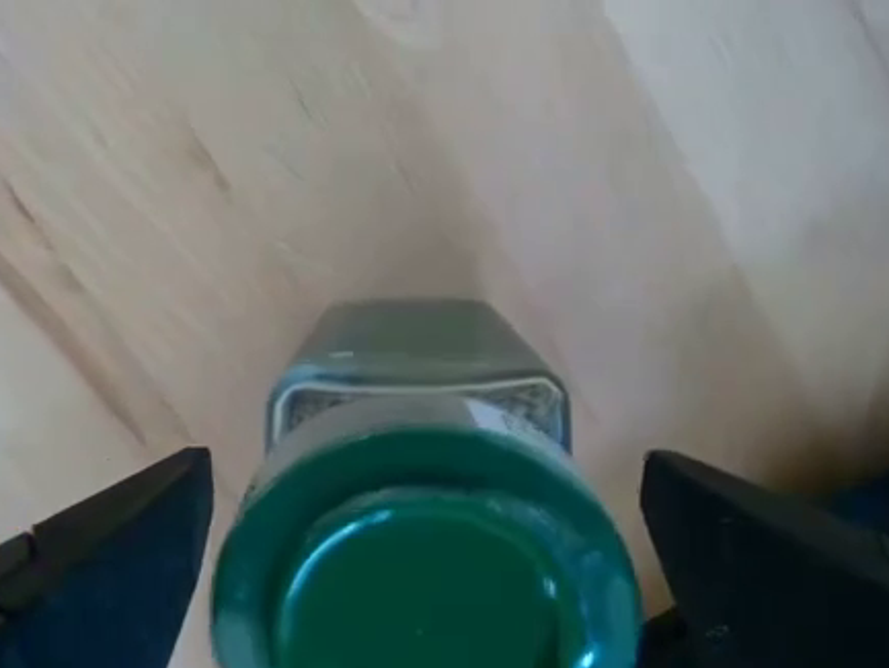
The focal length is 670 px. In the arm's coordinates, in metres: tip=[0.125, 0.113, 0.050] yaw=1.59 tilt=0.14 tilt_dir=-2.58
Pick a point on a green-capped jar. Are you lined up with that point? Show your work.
Green-capped jar: at (423, 586)
Where the gripper would land: (436, 478)
Gap right in the image ≈ -0.002 m
Gap up in the image ≈ 0.006 m, after correcting for the viewing angle (in raw pixels, the point is below the landing spot)
Image right, in the arm's axes = (cos(yaw), sin(yaw)) = (cos(1.59), sin(1.59)) = (-0.019, 1.000)
Image up, in the arm's axes = (-sin(yaw), cos(yaw)) = (-1.000, -0.019)
Move = gap right · image right + gap up · image up = -0.002 · (-0.019, 1.000) + 0.006 · (-1.000, -0.019) = (-0.006, -0.002) m
Target = tip + move = (0.125, 0.113) + (-0.006, -0.002) = (0.119, 0.111) m
Distance to move = √((-0.006)² + (-0.002)²) = 0.006 m
Lined up (within 0.02 m)? 0.006 < 0.02, so yes
